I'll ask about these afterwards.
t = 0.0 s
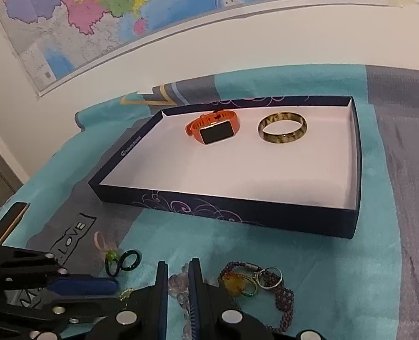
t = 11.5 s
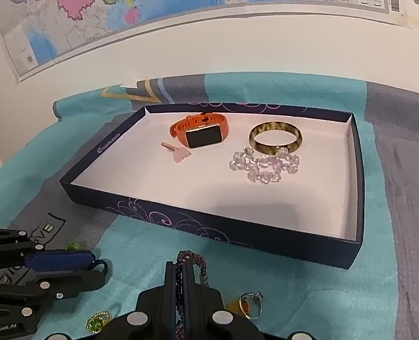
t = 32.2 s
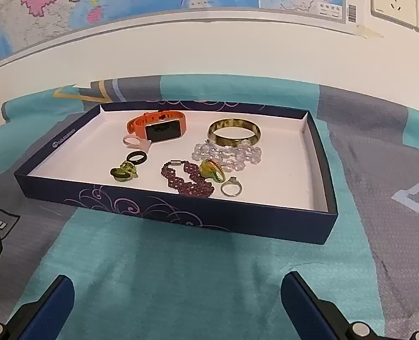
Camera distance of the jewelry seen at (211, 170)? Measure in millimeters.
231 mm.

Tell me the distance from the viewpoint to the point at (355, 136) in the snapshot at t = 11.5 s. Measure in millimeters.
233 mm.

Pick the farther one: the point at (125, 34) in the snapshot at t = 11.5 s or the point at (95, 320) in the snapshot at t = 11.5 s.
The point at (125, 34) in the snapshot at t = 11.5 s.

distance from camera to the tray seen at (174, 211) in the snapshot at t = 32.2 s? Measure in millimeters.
183 mm.

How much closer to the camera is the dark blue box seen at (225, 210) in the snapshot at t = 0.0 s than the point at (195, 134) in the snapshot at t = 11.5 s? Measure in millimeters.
85 mm.

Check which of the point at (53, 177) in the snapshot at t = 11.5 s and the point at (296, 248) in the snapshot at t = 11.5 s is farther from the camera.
The point at (53, 177) in the snapshot at t = 11.5 s.

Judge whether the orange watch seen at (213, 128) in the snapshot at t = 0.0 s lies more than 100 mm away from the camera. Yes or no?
Yes.

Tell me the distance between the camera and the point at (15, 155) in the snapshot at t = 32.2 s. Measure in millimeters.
305 mm.

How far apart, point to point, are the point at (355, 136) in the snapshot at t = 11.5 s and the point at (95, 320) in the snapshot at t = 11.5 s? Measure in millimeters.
288 mm.

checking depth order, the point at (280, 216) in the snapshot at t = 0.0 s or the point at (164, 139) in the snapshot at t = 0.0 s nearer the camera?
The point at (280, 216) in the snapshot at t = 0.0 s.

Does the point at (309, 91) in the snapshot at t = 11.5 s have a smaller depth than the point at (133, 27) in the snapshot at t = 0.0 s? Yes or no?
Yes.

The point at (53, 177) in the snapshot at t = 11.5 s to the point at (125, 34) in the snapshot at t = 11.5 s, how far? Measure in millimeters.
292 mm.

